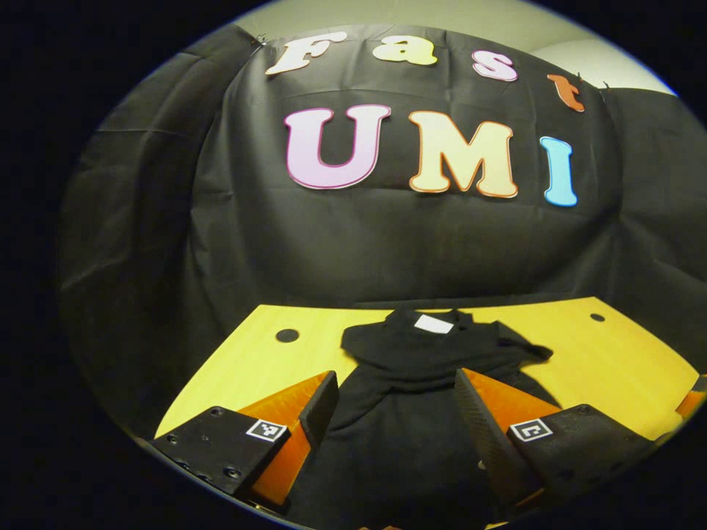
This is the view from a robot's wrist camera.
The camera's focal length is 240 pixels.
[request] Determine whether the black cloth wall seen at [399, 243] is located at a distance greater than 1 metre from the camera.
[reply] No
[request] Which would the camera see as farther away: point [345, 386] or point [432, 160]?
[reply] point [432, 160]
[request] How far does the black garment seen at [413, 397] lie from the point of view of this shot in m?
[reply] 0.252
